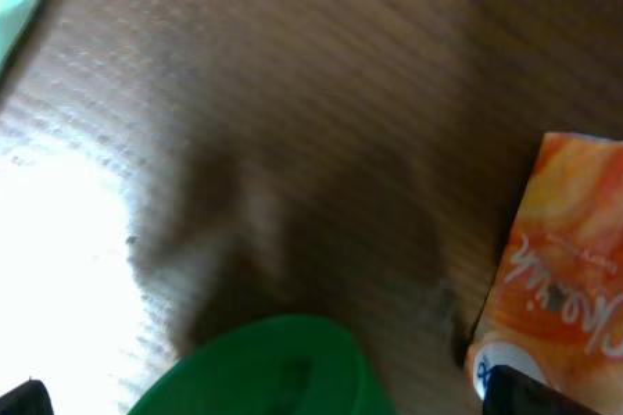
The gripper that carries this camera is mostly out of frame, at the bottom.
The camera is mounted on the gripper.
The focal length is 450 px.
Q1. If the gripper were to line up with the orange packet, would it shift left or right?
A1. right

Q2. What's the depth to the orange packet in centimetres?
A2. roughly 8.7 cm

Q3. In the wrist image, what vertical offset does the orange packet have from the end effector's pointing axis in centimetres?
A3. up by 2.2 cm

